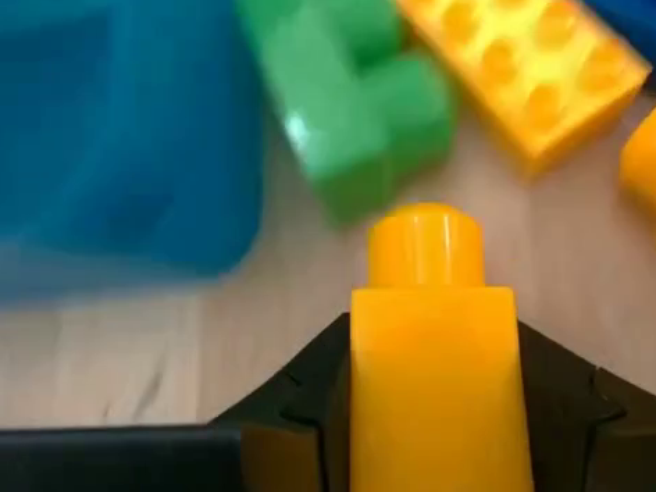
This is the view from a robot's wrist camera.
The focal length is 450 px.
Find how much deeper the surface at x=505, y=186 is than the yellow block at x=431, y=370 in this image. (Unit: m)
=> roughly 0.030 m
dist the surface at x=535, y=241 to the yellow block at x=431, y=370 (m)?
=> roughly 0.047 m
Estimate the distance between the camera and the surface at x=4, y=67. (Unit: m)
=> roughly 0.171 m
